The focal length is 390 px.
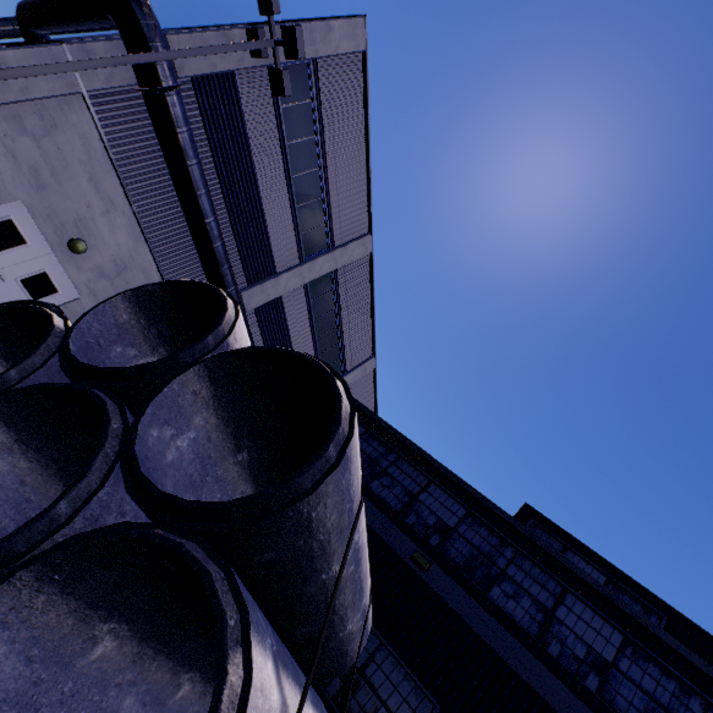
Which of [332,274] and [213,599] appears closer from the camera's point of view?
[213,599]

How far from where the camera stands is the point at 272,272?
16882mm

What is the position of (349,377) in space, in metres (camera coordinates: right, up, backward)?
(-0.47, -1.32, -23.95)

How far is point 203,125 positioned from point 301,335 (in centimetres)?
976

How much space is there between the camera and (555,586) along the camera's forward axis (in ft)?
28.8

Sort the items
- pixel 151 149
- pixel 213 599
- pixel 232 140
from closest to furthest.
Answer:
pixel 213 599
pixel 151 149
pixel 232 140

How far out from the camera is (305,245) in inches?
694

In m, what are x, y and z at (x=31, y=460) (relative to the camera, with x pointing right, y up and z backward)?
(-3.62, -1.16, -4.28)

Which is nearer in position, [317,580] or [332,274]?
[317,580]

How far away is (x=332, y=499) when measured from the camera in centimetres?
326

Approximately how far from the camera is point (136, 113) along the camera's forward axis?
11308 millimetres

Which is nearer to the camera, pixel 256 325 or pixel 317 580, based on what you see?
pixel 317 580

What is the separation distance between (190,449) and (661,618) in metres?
13.7

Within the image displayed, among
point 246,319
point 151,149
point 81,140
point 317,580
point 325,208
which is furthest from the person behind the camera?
point 325,208

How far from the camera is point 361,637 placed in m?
5.72

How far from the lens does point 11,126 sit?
9.72 metres

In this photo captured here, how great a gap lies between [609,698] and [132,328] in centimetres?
1071

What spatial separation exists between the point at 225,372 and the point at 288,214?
1340cm

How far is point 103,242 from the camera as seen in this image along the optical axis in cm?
1211

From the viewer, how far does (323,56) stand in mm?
14123

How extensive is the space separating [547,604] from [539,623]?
45cm

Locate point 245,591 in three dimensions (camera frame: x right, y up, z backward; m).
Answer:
(-0.78, -1.65, -2.68)

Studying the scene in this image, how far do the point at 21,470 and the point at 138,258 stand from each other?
10.5 m
